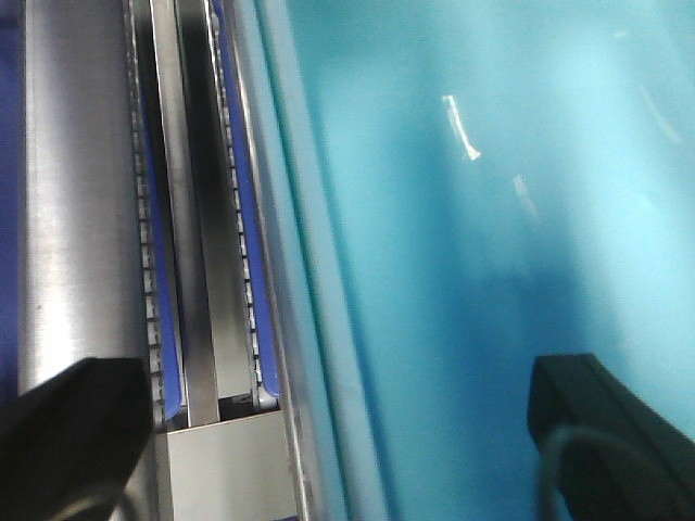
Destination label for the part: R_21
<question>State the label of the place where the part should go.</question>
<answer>The part should go to R_21.</answer>
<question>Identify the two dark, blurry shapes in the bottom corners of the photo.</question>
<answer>They are the fingers of the gripper.</answer>
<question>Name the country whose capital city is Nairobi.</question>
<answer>Nairobi is the capital of Kenya.</answer>
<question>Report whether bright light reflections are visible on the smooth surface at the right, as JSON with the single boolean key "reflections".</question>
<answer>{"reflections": true}</answer>
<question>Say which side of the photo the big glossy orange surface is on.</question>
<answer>Right side, but it's teal-blue, not orange.</answer>
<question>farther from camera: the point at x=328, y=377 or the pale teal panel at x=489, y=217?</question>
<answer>the pale teal panel at x=489, y=217</answer>
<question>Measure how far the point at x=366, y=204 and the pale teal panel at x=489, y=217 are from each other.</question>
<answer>2.0 inches</answer>
